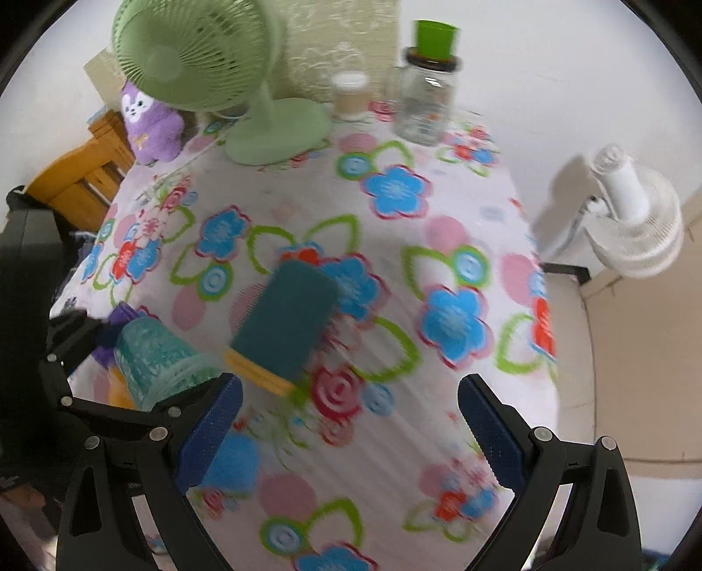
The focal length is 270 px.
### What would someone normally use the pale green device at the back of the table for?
It is a fan, used to blow air and keep people cool.

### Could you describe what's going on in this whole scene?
A black two-fingered gripper reaches over a table covered with a bright flowery cloth. A teal and yellow block lies near the middle, with a green fan, a glass jar and a purple plush toy toward the back. A white fan is off to the right, near the wall.

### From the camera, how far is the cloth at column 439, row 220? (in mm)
295 millimeters

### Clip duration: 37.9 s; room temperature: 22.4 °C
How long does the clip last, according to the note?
37.9 seconds

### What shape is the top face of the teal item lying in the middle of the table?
Rectangular

